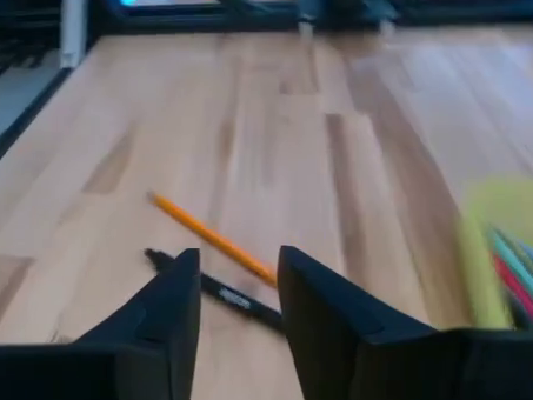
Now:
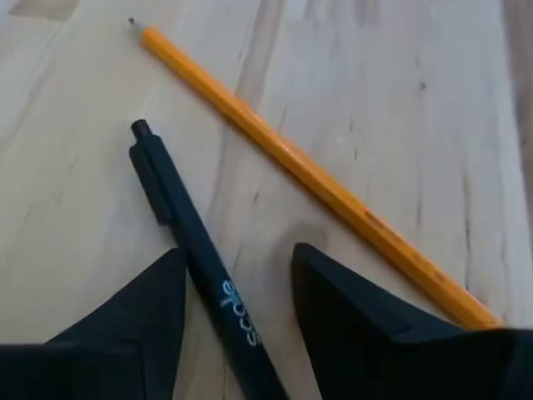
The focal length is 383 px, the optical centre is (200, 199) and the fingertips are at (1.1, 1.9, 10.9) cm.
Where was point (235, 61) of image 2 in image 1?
[205, 207]
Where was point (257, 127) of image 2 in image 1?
[219, 241]
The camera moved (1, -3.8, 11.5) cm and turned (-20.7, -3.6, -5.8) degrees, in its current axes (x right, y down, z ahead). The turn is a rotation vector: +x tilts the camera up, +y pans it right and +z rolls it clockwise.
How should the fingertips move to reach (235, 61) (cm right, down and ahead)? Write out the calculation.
Match in image 1: (205, 207)
Lens distortion: small
Without the rotation = (205, 207) rotated by (20.7, 3.6, 5.8) degrees = (237, 65)
Shift in y = 65 - 61 = 4 px, too small to triangulate
Depth by eye ~ 13.0 cm
Right of the camera = (x - centre x) * depth / focal length = (235 - 200) * 13.0 / 383 = 1.2 cm
Down from the camera = (y - centre y) * depth / focal length = (61 - 199) * 13.0 / 383 = -4.7 cm
Offset = (right, down, depth) - fingertips = (1.2, -4.7, 13.0) - (1.1, 1.9, 10.9) = (0.1, -6.6, 2.1) cm
Between the fingers? no
